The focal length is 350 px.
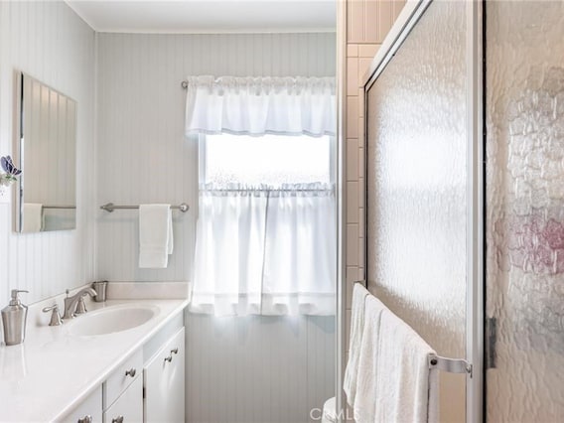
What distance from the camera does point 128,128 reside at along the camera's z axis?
2147 mm

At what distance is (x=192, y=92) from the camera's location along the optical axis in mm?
2109

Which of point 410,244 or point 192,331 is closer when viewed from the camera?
point 410,244

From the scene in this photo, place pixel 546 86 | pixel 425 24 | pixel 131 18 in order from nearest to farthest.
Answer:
pixel 546 86 < pixel 425 24 < pixel 131 18

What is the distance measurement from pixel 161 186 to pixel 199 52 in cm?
86

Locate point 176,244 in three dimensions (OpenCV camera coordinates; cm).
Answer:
(-65, 21, 216)

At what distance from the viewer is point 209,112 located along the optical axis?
2.09 m

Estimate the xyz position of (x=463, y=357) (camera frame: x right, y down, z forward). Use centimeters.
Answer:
(35, 28, 68)

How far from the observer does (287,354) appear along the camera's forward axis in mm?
2153

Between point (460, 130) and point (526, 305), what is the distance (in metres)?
0.34

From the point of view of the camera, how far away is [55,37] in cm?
176

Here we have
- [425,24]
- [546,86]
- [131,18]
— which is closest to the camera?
[546,86]

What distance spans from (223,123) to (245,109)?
0.51 feet

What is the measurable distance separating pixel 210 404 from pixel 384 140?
6.22 feet

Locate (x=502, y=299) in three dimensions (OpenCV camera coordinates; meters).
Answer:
(0.35, 0.14, 0.56)

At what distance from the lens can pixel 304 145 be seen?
212 cm

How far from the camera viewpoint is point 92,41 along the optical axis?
212cm

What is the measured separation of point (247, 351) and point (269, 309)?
0.31m

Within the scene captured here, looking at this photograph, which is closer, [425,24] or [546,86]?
[546,86]

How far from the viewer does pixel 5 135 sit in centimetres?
142

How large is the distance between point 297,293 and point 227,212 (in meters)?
0.63

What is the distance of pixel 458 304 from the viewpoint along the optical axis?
0.70 meters

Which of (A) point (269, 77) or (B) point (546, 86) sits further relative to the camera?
(A) point (269, 77)
